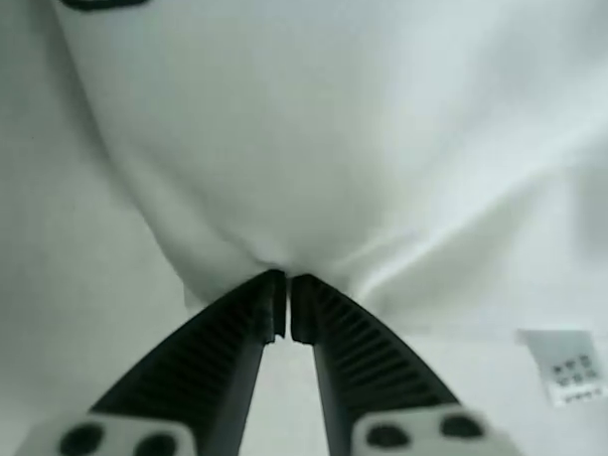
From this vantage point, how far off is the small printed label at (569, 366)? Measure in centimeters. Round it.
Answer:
Depth: 15 cm.
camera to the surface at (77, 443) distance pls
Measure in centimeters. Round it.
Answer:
7 cm from the camera.
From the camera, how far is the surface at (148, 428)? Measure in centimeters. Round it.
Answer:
Maybe 7 cm.
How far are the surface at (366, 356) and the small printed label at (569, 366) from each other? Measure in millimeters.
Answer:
The distance is about 88 mm.
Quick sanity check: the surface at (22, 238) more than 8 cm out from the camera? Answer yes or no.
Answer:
yes
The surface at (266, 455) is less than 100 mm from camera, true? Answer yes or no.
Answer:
no
